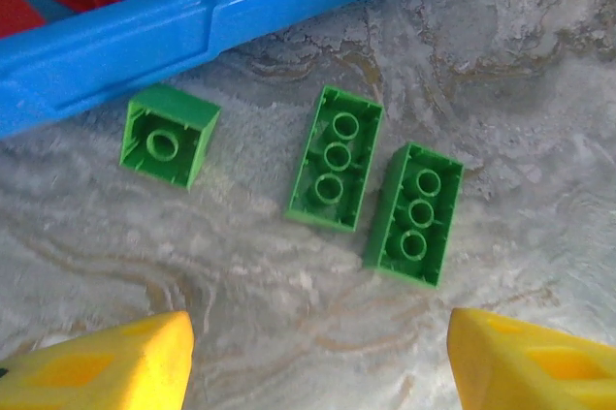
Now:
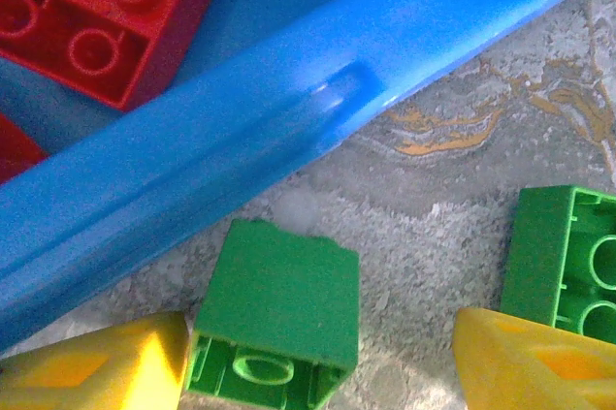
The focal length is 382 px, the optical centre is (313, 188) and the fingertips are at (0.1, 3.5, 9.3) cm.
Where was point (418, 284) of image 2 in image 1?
[261, 142]
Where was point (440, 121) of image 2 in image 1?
[280, 62]
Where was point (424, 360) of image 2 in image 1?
[261, 183]
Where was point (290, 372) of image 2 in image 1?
[176, 147]
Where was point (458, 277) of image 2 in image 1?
[284, 142]
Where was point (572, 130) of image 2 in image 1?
[356, 76]
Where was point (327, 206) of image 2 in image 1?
[212, 95]
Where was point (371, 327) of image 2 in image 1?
[231, 160]
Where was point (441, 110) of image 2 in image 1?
[281, 56]
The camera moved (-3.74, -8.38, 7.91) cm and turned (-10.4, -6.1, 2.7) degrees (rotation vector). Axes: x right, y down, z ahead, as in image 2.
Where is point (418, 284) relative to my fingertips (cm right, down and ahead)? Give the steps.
In image 1: (261, 142)
Lens distortion: small
With the camera's turn undone = (261, 142) rotated by (10.4, 6.1, -2.7) degrees = (297, 72)
Shift in y = 72 - 284 = -212 px
Pixels from centre = 72 - 188 = -116 px
Depth = (focal length * move down - pixels from centre * move ahead) / shift = (382 * (-8.38) - (-116) * 7.91) / (-212) = (-3201.16 - (-917.56)) / (-212) = -2283.6 / (-212) = 10.8 cm
Right of the camera = (x - centre x) * depth / focal length = (418 - 313) * 10.8 / 382 = 3.0 cm
Down from the camera = (y - centre y) * depth / focal length = (284 - 188) * 10.8 / 382 = 2.7 cm
Offset = (right, down, depth) - fingertips = (3.0, 2.7, 10.8) - (0.1, 3.5, 9.3) = (2.9, -0.8, 1.5) cm
Would the fingertips close on that exact spot? no
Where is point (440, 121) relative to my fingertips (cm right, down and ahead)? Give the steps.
In image 1: (280, 62)
Lens distortion: small
With the camera's turn undone = (280, 62) rotated by (10.4, 6.1, -2.7) degrees = (312, -19)
Shift in y = -19 - 121 = -140 px
Pixels from centre = -19 - 188 = -207 px
Depth = (focal length * move down - pixels from centre * move ahead) / shift = (382 * (-8.38) - (-207) * 7.91) / (-140) = (-3201.16 - (-1637.37)) / (-140) = -1563.79 / (-140) = 11.2 cm
Right of the camera = (x - centre x) * depth / focal length = (440 - 313) * 11.2 / 382 = 3.7 cm
Down from the camera = (y - centre y) * depth / focal length = (121 - 188) * 11.2 / 382 = -2.0 cm
Offset = (right, down, depth) - fingertips = (3.7, -2.0, 11.2) - (0.1, 3.5, 9.3) = (3.6, -5.5, 1.9) cm
Would the fingertips close on that exact spot? no
